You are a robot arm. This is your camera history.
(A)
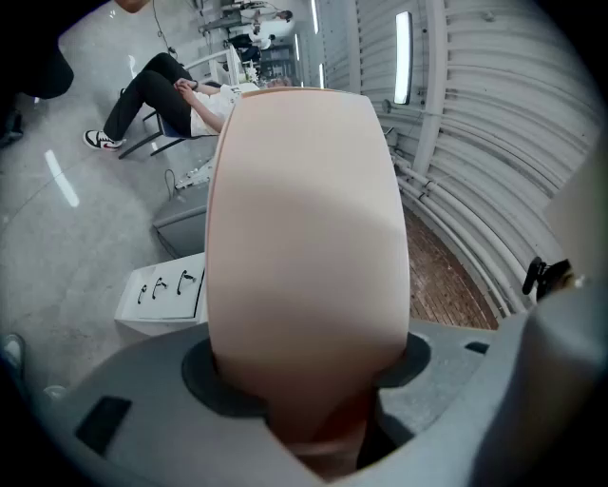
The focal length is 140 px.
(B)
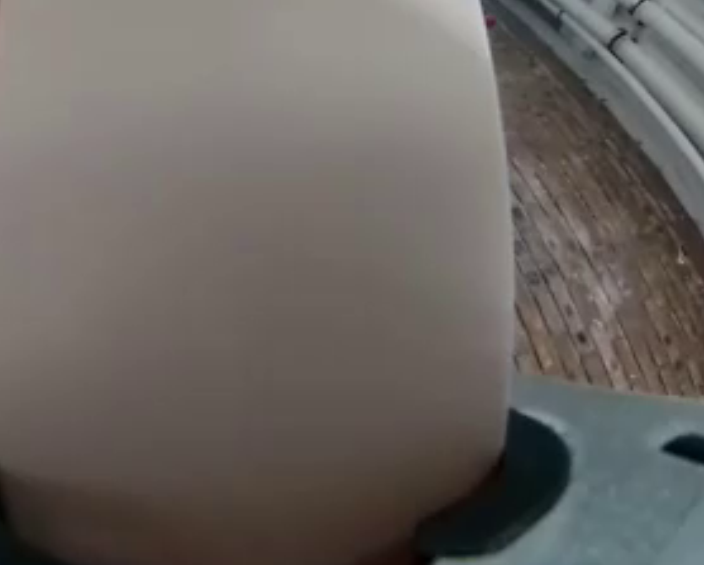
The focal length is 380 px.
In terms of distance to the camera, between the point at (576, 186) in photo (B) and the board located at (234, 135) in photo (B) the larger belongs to the point at (576, 186) in photo (B).
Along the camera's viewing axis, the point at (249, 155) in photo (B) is 50 mm out.
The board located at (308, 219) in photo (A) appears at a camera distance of 55 mm.
